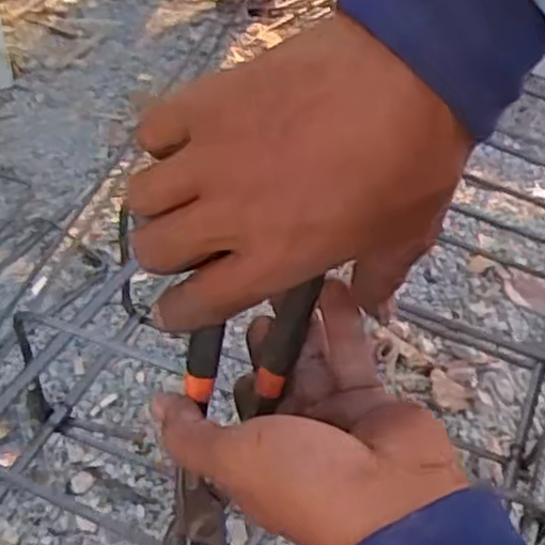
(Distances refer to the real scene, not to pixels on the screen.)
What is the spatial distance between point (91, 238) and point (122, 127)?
0.280m

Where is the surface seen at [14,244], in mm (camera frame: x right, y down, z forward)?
(-337, -36, 1050)

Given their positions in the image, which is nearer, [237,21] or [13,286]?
[13,286]

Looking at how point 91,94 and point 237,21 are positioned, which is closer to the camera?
point 91,94

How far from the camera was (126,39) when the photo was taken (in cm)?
153.0

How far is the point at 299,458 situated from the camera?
0.290 m

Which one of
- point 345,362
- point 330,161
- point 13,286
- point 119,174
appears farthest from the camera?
point 119,174

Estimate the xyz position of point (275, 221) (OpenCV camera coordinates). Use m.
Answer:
(0.001, -0.017, 0.270)

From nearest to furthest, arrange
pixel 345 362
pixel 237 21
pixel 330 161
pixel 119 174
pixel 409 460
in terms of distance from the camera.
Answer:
pixel 330 161, pixel 409 460, pixel 345 362, pixel 119 174, pixel 237 21

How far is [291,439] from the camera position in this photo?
11.78 inches

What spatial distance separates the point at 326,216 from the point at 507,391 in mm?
718

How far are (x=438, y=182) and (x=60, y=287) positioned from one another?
31.62 inches

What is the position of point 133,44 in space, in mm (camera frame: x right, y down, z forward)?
(-260, -425, 1516)

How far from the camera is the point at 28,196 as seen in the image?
3.733 feet

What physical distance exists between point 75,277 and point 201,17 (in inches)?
30.14

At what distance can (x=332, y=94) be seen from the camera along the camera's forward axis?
0.853 ft

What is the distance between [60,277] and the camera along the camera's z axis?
3.337ft

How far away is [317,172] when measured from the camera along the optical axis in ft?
0.872

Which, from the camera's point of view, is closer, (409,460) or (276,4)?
(409,460)

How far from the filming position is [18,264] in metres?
1.043

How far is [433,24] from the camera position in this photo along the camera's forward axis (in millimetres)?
246

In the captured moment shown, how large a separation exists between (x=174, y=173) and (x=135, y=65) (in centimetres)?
121.8
